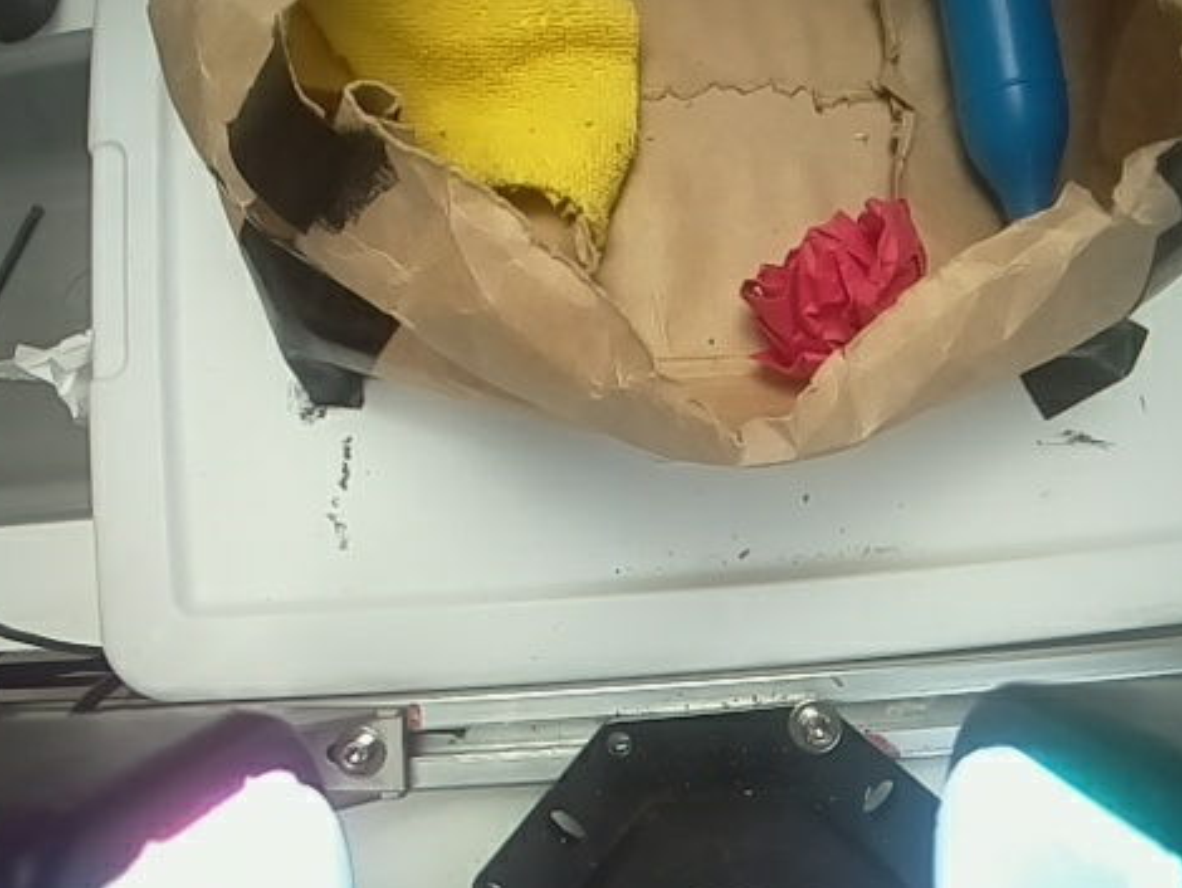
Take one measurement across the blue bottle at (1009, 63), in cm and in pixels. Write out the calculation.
Real size: about 3.1 cm
Opposite edges: (949, 74), (1058, 55)
Size in the image = sqrt((1058 - 949)^2 + (74 - 55)^2) = 111 px
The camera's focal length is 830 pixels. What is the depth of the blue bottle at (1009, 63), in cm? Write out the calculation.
Distance from the camera = focal length * real size / size in the image = 830 * 3.1 / 111 = 23.2 cm
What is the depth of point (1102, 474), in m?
0.250
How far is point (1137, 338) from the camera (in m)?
0.250
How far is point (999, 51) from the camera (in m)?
0.237
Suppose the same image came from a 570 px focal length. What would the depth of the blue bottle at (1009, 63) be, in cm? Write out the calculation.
Distance from the camera = focal length * real size / size in the image = 570 * 3.1 / 111 = 15.9 cm
